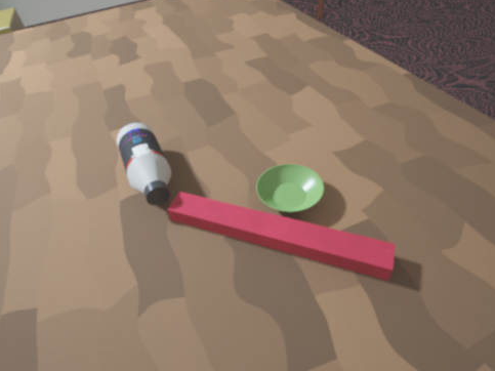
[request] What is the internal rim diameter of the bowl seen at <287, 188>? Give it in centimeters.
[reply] 7.9 centimetres
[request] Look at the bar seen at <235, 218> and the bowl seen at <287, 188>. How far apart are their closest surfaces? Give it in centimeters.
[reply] 0.8 centimetres
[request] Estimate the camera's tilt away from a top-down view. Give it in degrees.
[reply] 45°
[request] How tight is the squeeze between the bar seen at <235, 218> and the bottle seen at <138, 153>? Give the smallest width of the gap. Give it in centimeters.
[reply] 0.7 centimetres
